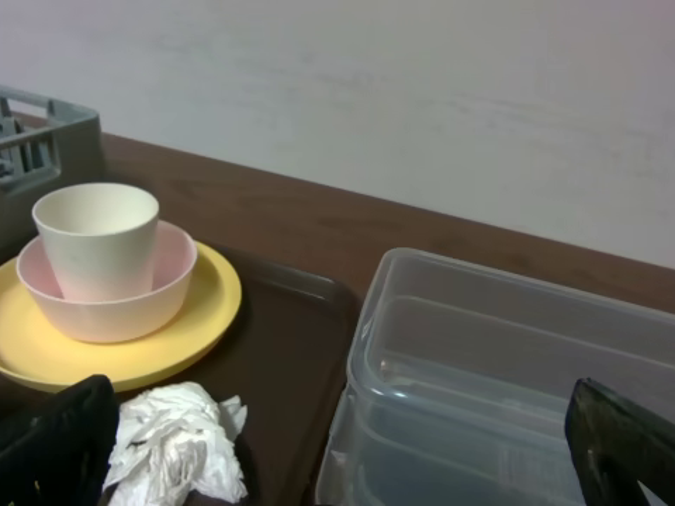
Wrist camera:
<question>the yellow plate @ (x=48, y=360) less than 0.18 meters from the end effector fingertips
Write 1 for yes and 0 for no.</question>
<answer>0</answer>
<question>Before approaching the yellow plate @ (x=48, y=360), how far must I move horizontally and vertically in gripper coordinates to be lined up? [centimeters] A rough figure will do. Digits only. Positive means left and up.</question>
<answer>(+19, -12)</answer>
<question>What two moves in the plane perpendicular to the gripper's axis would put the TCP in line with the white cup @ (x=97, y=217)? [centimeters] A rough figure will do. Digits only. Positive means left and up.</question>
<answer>(+17, -4)</answer>
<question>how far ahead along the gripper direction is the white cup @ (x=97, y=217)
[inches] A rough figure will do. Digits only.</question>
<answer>9</answer>
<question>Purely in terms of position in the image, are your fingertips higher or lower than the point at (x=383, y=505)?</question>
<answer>higher</answer>
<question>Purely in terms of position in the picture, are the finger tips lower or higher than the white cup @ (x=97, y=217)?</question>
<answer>lower</answer>
